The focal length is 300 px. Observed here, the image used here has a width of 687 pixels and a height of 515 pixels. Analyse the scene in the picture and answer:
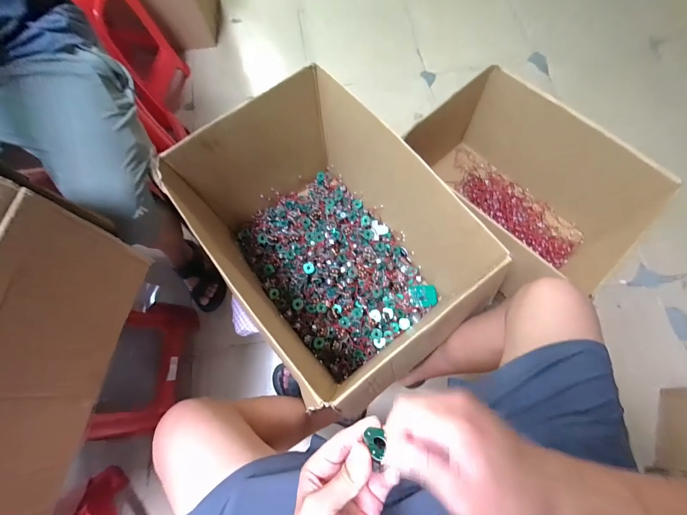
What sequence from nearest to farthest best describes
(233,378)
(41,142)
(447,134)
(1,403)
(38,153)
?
(1,403) → (41,142) → (38,153) → (233,378) → (447,134)

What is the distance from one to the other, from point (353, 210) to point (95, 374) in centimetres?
80.2

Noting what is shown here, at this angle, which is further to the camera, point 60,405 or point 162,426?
point 162,426

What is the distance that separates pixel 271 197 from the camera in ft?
3.378

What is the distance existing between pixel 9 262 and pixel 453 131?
122.7 cm

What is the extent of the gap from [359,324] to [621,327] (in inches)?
34.79

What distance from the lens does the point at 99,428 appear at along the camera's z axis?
0.692 m

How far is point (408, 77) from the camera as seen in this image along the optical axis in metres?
1.214

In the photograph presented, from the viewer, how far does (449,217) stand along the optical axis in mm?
657

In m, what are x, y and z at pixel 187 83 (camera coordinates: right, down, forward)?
(-0.721, -0.804, 1.410)

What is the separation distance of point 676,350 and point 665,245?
34.2 cm

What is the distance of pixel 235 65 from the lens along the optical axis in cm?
158.1

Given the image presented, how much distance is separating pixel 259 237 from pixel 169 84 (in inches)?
34.77

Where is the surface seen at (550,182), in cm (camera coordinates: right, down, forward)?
(68.0, -24.6, 100.1)

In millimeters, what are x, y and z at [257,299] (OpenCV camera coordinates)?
(-199, 97, 708)

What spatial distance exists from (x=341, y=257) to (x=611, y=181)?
77.3 centimetres

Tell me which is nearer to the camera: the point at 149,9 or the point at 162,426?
the point at 162,426

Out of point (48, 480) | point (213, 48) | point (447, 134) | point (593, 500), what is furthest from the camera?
point (213, 48)

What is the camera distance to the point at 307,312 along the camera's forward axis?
2.929ft

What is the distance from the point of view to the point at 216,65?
1502 mm

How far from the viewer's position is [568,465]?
0.218 metres

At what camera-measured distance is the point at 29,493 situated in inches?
15.05
